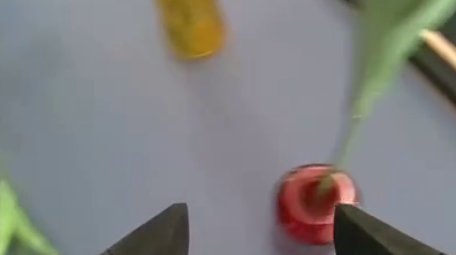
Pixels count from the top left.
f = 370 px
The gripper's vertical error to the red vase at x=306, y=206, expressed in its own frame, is 5 centimetres down.
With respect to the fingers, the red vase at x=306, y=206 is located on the right.
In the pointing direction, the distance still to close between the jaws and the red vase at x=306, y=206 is 11 centimetres.
